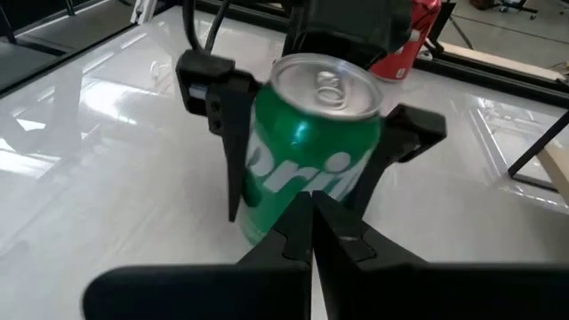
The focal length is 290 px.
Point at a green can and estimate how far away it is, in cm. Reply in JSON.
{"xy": [315, 115], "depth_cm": 11.9}
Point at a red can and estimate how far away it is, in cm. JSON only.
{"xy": [392, 68], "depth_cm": 41.2}
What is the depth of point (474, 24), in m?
3.85
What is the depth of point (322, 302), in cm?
18.4
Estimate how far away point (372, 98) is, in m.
0.13
